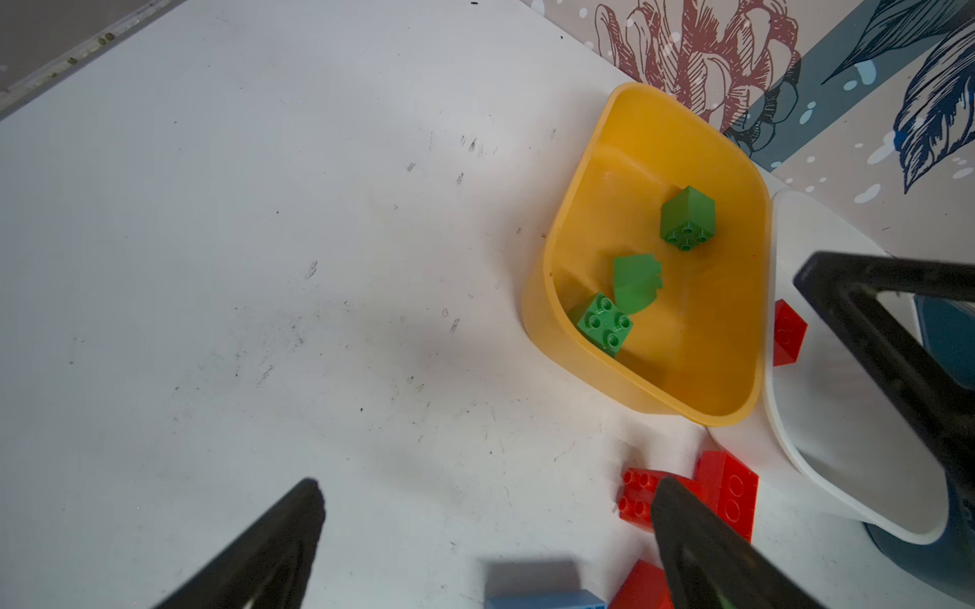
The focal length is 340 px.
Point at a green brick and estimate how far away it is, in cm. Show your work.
Location: (688, 223)
Opposite edges: (672, 198), (703, 242)
Span in pixels = √((703 - 672)² + (242 - 198)²) = 54 px
Real span ≈ 4.8 cm
Depth = focal length · real span / span in pixels = 340 · 4.8 / 54 = 30.2 cm
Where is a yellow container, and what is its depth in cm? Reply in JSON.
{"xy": [688, 364], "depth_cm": 26.8}
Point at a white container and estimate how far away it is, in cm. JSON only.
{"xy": [827, 442], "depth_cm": 30.1}
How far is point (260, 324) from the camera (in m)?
0.203
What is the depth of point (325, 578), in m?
0.174
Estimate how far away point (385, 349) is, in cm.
22.0
